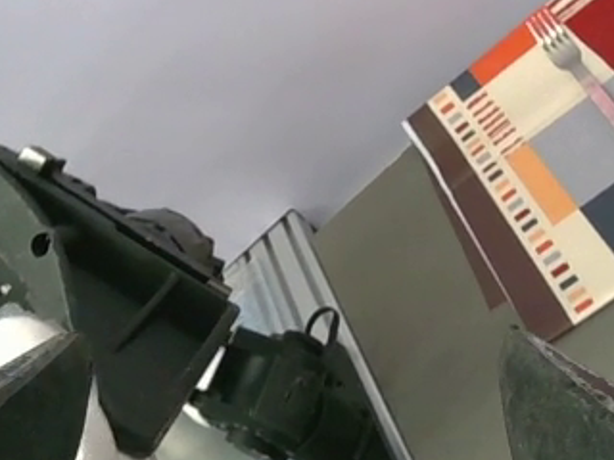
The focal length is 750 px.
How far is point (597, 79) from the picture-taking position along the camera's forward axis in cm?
63.9

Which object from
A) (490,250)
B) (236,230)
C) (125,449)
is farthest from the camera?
(236,230)

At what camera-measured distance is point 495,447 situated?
52.2 centimetres

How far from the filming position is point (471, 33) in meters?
0.762

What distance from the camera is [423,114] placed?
75.8cm

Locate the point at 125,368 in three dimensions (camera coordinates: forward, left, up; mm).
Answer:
(201, 49, -37)

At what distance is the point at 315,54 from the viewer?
739 millimetres

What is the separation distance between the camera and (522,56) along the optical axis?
28.07 inches

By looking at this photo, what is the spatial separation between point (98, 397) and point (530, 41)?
2.083ft

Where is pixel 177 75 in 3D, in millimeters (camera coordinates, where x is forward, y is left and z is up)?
(722, 123, 147)

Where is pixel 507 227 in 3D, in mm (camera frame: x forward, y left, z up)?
(622, -166, 2)

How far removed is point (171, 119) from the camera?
0.748 meters

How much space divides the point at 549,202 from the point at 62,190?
0.448 metres

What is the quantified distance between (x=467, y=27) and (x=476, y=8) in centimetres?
2.1

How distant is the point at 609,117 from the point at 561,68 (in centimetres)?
9.1

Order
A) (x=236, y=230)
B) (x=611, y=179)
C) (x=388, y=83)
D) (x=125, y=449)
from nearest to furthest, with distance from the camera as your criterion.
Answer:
(x=125, y=449), (x=611, y=179), (x=388, y=83), (x=236, y=230)

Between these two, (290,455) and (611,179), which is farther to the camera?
(611,179)

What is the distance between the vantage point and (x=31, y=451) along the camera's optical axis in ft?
0.380

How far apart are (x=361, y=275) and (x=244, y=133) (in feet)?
0.632

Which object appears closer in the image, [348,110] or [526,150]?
[526,150]

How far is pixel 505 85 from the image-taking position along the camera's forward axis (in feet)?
2.335

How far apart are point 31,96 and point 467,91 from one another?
0.414 metres
